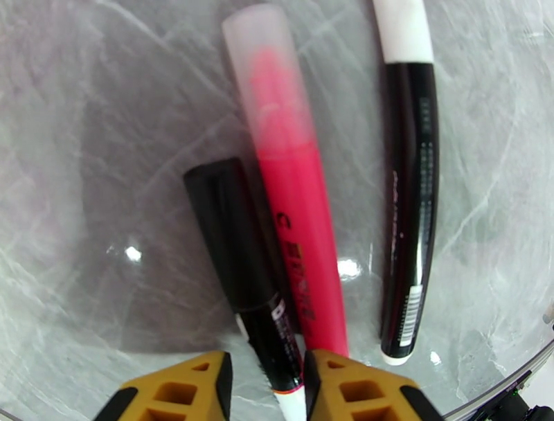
### Give an estimate of the distance between the black-capped pen at pixel <239, 255> and the pink pen at pixel <298, 228>.
About 0.016 meters.

### What depth does the camera see the pink pen at pixel <298, 228> at?
Roughly 0.071 meters.

### Estimate depth: the black-barrelled pen at pixel <409, 207>.
Roughly 0.078 meters.

### Estimate depth: pixel <51, 376>.
The camera is 0.092 meters from pixel <51, 376>.

### Given 0.1 meters, is the black-capped pen at pixel <239, 255> nearer the camera than that?
Yes.

### How far from the camera would you say pixel <445, 217> is?
Roughly 0.097 meters from the viewpoint.

### How far are pixel <345, 340> and the black-barrelled pen at pixel <409, 207> from each other?
Estimated: 0.049 meters.

### What's the range from the camera to pixel <169, 112>?
About 0.067 meters from the camera.

